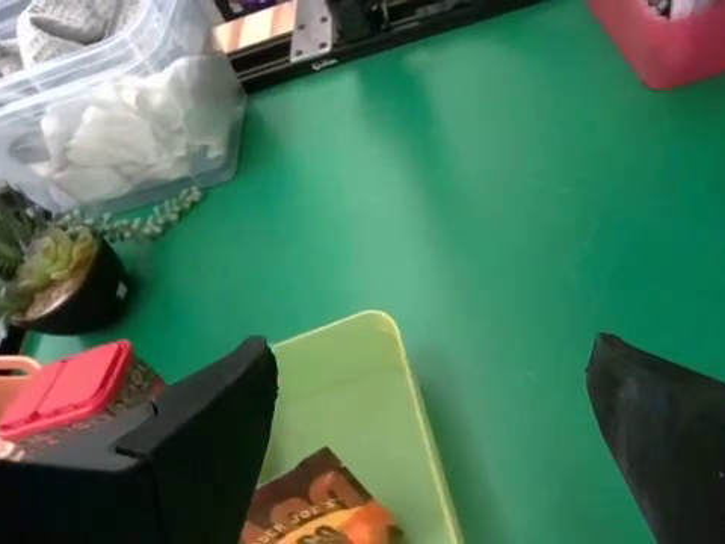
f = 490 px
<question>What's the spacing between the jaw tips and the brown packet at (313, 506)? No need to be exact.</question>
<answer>My estimate: 5 in.</answer>
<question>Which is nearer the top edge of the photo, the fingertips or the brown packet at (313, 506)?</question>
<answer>The fingertips are closer to the top edge than the brown packet at (313, 506).</answer>
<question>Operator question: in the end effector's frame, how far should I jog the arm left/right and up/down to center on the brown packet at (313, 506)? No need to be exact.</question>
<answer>The gripper should go 2 in left and 4 in down.</answer>
